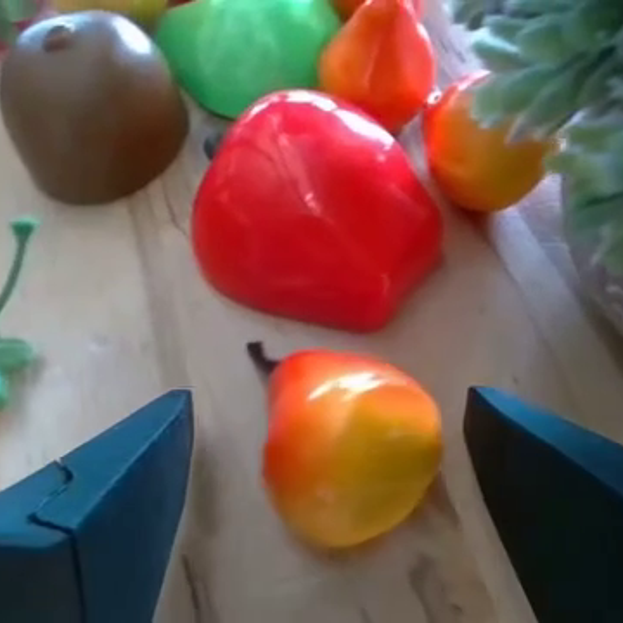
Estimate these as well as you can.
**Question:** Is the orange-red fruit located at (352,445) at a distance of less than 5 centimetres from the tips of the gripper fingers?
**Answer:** yes

